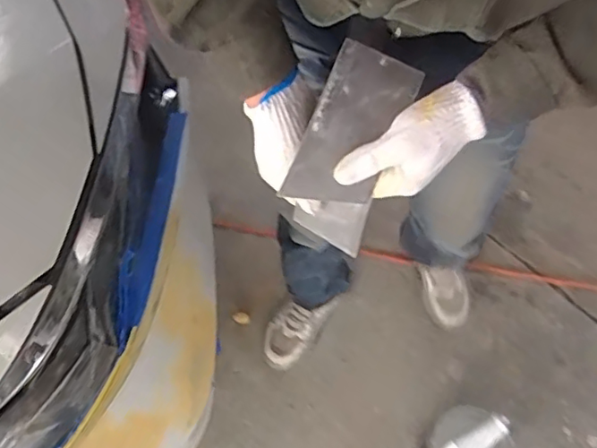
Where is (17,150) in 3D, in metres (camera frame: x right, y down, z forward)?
(-0.260, -0.068, 0.530)

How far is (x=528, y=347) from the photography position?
127.9 centimetres

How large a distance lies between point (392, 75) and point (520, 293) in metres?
0.992

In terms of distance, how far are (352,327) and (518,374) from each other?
1.236ft

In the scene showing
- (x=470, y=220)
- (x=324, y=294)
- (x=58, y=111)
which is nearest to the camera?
(x=58, y=111)

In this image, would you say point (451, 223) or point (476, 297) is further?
point (476, 297)

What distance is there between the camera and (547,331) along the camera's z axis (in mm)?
1284

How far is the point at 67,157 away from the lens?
564mm

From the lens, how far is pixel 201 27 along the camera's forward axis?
0.473 meters

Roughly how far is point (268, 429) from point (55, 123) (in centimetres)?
81.9

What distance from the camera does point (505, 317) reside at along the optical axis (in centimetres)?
130.1

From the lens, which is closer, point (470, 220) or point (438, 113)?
point (438, 113)

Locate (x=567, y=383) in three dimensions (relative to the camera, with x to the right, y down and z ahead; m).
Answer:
(0.586, 0.349, 1.252)

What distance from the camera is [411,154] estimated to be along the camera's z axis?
467 mm

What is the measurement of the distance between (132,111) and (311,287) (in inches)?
20.19

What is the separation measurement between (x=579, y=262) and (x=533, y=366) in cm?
30.7

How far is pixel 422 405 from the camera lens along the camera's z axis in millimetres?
1205

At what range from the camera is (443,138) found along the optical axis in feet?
1.516

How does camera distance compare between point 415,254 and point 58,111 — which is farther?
point 415,254

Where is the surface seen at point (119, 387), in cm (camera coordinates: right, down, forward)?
(-18.8, 17.1, 60.1)

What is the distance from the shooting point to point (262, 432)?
3.859 ft

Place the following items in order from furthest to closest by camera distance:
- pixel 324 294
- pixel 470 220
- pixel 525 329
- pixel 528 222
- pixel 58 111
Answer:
1. pixel 528 222
2. pixel 525 329
3. pixel 324 294
4. pixel 470 220
5. pixel 58 111

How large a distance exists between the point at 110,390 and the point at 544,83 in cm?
49.6
